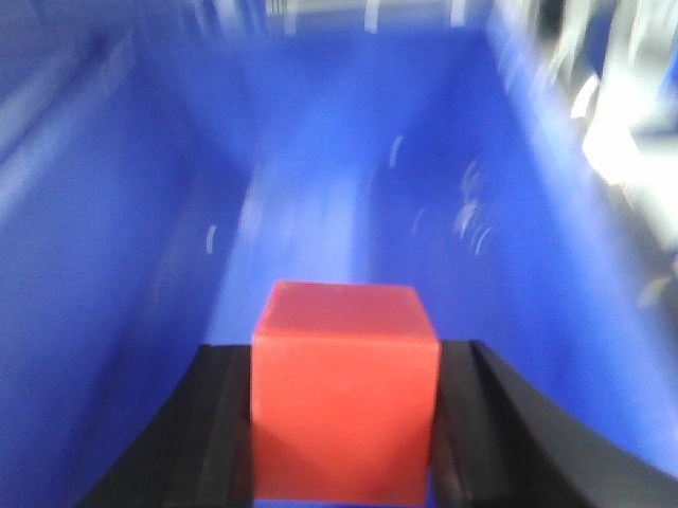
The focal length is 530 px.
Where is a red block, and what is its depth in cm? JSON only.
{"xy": [346, 355], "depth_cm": 9.5}
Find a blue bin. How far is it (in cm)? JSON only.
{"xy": [180, 175], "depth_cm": 56.1}
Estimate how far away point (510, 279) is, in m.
0.42
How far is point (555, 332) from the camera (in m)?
0.30
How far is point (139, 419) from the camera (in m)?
0.39
